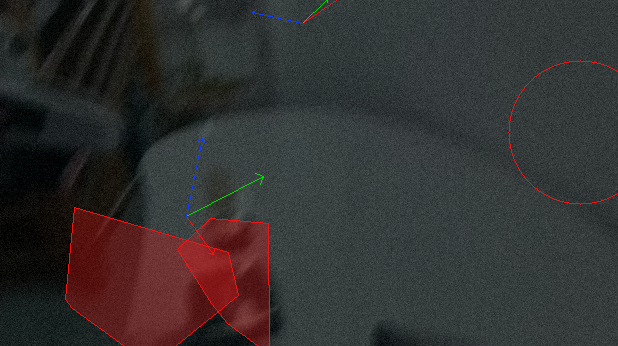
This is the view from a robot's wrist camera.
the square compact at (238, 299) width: 7 cm
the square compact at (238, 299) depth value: 20 cm
